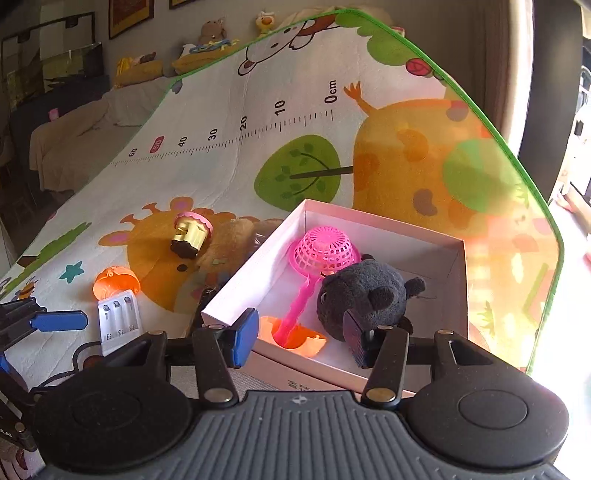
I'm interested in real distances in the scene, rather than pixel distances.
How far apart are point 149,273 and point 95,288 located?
0.078 metres

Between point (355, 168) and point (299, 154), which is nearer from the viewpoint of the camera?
point (355, 168)

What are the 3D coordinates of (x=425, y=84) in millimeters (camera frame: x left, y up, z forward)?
(-193, 253, 337)

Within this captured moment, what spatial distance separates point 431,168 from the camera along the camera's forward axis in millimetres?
343

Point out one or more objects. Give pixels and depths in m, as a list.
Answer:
- white box [458,281]: 0.239 m
- black plush toy [364,295]: 0.212 m

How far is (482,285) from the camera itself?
11.33 inches

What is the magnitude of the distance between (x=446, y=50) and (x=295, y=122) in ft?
2.923

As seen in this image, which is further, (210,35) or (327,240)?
(210,35)

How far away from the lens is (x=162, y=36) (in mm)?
1228

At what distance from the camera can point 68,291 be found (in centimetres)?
27.0

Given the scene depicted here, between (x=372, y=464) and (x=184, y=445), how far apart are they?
0.033 meters

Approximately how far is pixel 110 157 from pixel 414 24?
4.851 ft

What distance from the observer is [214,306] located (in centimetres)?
19.8

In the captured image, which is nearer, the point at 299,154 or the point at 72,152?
the point at 299,154

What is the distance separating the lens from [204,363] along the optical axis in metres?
0.071

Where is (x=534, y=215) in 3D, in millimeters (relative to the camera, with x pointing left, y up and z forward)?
(-326, 46, 278)

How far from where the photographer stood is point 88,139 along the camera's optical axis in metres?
1.306

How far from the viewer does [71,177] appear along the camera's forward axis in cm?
98.0
